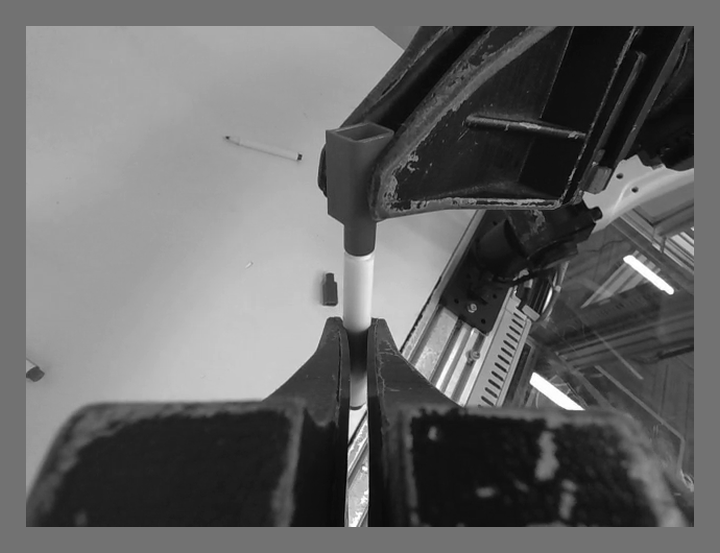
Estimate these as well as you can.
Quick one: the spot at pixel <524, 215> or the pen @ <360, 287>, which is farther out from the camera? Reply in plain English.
It's the spot at pixel <524, 215>.

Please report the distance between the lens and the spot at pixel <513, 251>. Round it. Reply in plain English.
That's 0.44 metres.

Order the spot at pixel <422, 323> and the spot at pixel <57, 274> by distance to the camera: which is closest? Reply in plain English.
The spot at pixel <57, 274> is closer.

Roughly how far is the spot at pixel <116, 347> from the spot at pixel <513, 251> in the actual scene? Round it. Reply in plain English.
I'd say 0.40 metres.

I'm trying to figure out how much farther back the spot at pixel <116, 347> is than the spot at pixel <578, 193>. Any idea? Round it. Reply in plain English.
Just about 0.20 metres.

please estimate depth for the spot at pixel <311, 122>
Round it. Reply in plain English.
0.51 metres or so.

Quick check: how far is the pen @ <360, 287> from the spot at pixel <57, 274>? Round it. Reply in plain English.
About 0.34 metres apart.

